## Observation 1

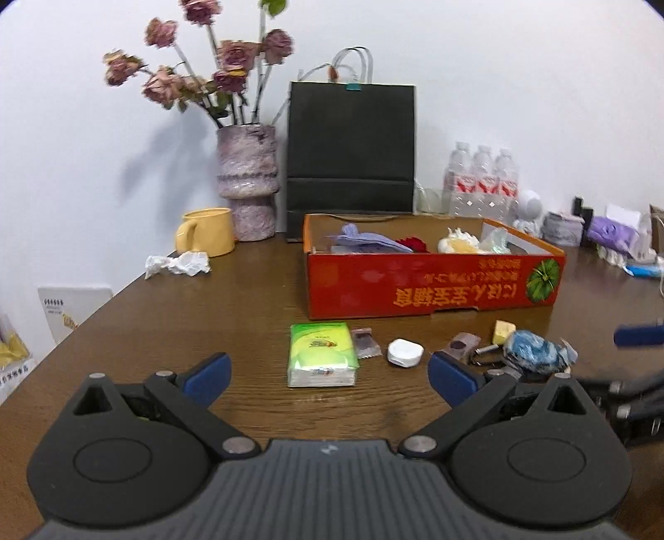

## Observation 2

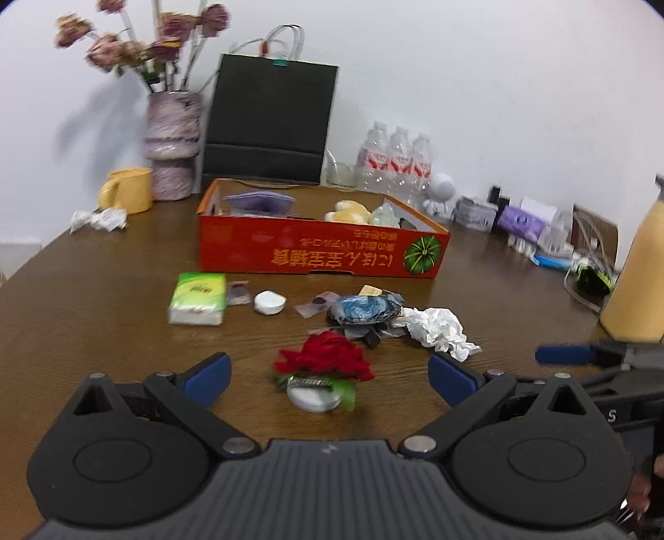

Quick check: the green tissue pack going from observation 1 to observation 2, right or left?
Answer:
left
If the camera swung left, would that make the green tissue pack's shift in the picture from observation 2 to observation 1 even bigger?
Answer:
yes
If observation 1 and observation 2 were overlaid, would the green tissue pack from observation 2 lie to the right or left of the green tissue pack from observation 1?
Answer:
left
